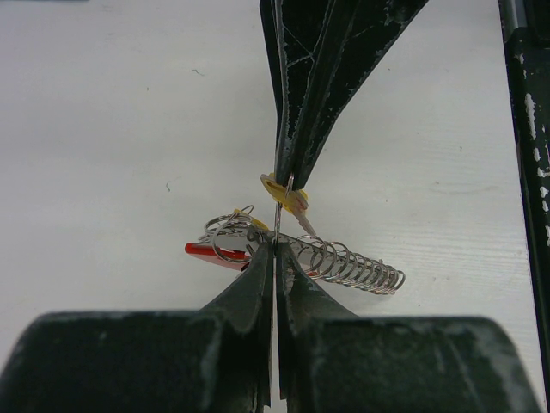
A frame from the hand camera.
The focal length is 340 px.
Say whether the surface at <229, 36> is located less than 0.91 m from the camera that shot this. yep
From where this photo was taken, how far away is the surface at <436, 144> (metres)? approx. 0.29 m
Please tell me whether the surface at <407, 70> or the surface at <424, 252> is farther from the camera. the surface at <407, 70>
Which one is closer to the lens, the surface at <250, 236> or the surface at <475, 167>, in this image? the surface at <250, 236>
